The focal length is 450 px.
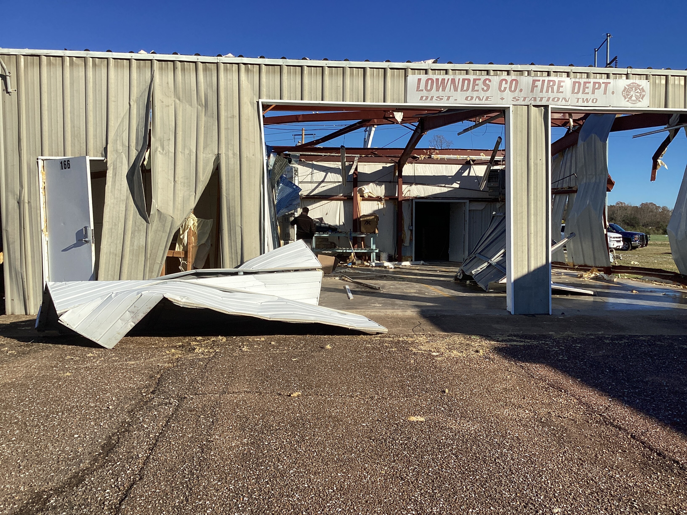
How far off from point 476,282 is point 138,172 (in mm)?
7149

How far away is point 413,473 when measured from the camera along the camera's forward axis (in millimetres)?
2361

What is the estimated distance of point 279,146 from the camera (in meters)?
13.9

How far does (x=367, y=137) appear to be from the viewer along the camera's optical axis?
18.0m

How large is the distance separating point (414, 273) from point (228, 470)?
10.7m

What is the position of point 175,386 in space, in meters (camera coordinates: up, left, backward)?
(-1.03, 1.35, -3.61)

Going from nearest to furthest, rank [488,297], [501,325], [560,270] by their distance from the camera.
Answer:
[501,325], [488,297], [560,270]

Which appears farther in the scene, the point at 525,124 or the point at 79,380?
the point at 525,124

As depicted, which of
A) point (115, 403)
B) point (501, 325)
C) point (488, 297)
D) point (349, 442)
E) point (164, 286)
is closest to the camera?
point (349, 442)

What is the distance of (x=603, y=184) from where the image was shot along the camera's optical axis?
11.3m

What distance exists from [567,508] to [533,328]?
4.19 metres

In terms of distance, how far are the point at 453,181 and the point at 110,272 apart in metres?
12.2

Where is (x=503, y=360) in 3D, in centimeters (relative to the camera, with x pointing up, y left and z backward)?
(-102, -158, -446)

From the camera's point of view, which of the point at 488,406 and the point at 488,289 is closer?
the point at 488,406

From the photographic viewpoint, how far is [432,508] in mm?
2062

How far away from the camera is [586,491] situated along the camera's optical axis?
87.0 inches

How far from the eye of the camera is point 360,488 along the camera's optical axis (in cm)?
222

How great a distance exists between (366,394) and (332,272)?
346 inches

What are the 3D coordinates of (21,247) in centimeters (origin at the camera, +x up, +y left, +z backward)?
(15, 476, -666)

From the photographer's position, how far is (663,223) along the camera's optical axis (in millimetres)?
46250

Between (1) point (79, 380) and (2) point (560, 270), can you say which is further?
(2) point (560, 270)

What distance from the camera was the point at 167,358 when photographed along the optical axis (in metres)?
4.39

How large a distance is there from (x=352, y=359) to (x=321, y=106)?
4216 millimetres
